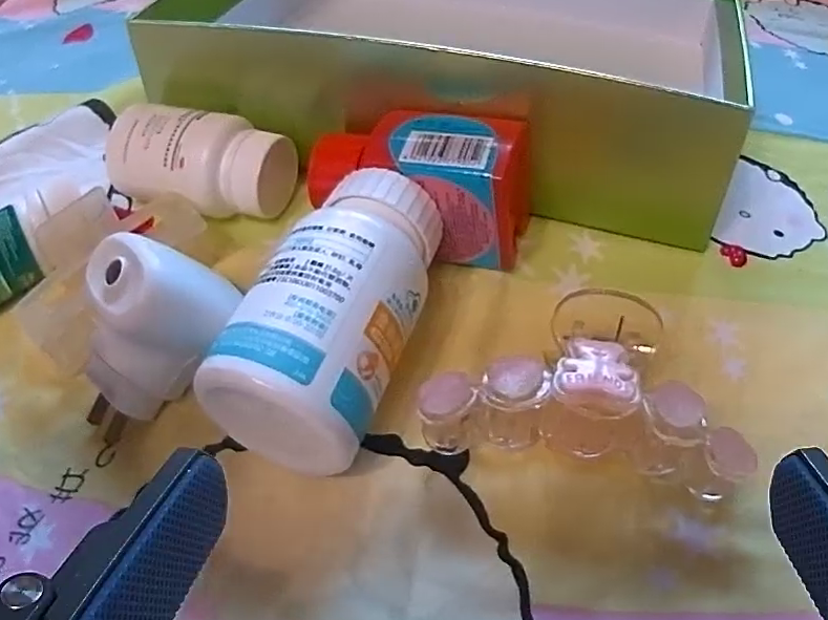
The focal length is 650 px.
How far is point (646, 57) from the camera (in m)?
0.379
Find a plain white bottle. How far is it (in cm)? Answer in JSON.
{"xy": [195, 155], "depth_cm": 24.3}
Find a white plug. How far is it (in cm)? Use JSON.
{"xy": [145, 318], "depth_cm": 17.1}
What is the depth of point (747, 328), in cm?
23.4
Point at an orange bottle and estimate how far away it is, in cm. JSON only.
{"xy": [443, 175], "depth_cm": 22.0}
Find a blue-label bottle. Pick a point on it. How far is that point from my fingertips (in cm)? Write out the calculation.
Where the fingertips would meet: at (504, 444), depth ~ 12.9 cm
Blue-label bottle: at (323, 329), depth ~ 17.1 cm
Forward = object depth - fingertip depth = 17.1 - 12.9 = 4.2 cm
Right of the fingertips ~ -4.8 cm
Down from the fingertips ~ -1.9 cm
Total distance = sqrt(forward**2 + right**2 + down**2) = sqrt(4.2**2 + (-4.8)**2 + (-1.9)**2) = 6.7 cm
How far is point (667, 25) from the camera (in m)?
0.412
